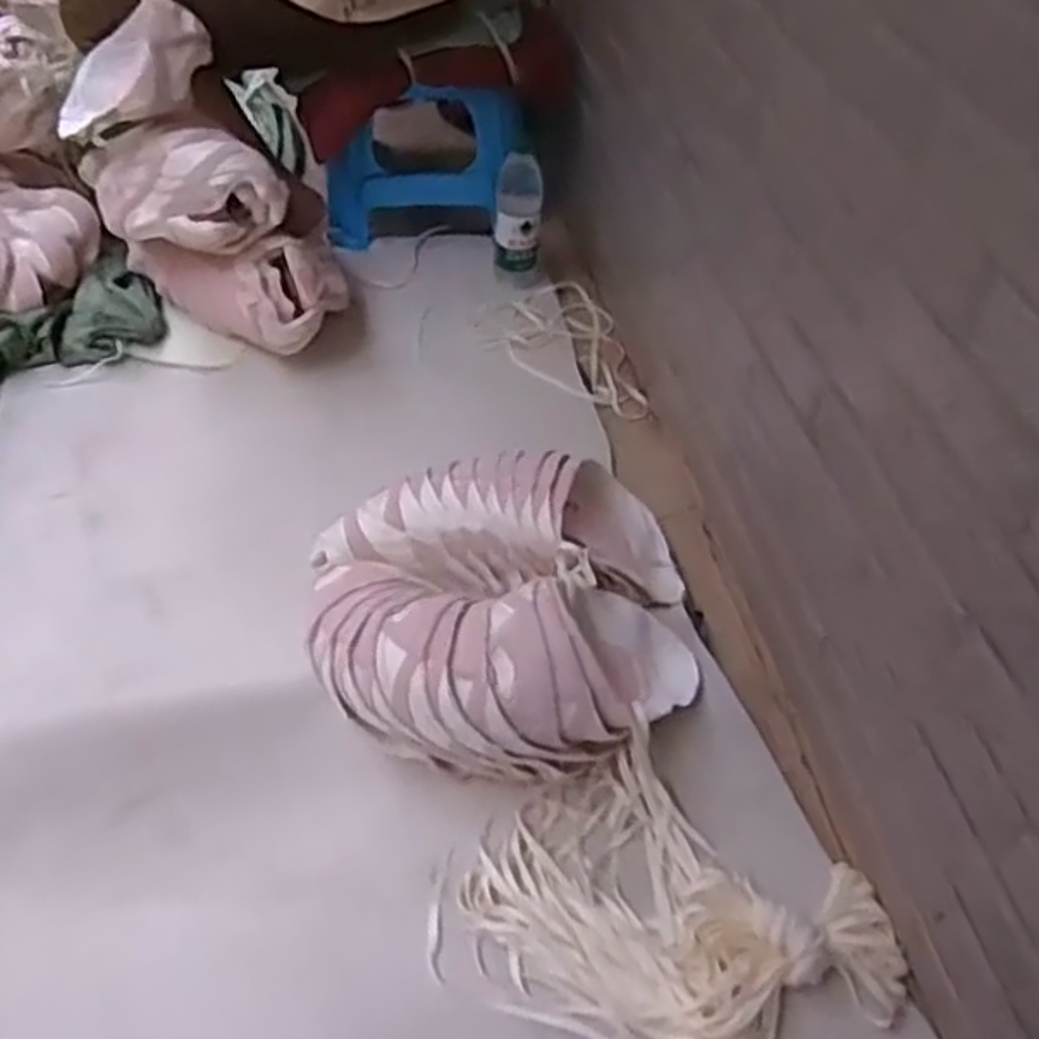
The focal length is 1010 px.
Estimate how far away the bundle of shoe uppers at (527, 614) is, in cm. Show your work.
Endpoints: (307, 649), (691, 651)
True span ≈ 38.1 cm
Span in pixels = √((691 − 307)² + (651 − 649)²) = 384 px
Depth = focal length × true span / span in pixels = 1010 × 38.1 / 384 = 100.2 cm
